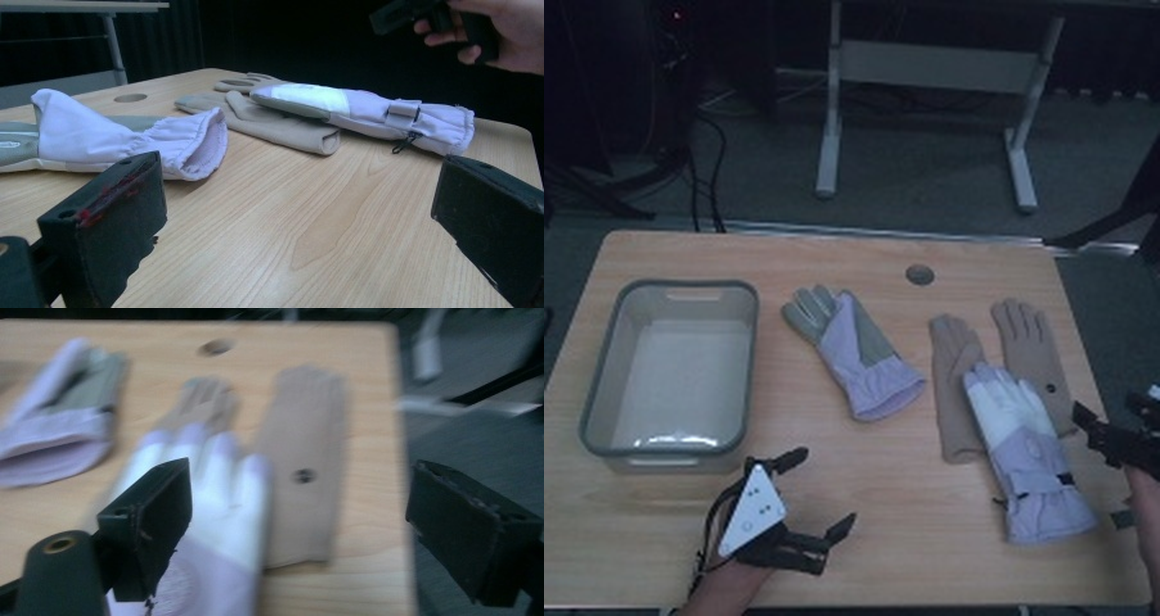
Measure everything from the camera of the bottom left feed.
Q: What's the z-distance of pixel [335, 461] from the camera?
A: ~23.7 cm
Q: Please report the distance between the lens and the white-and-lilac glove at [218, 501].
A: ~18.9 cm
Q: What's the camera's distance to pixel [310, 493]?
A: ~21.6 cm
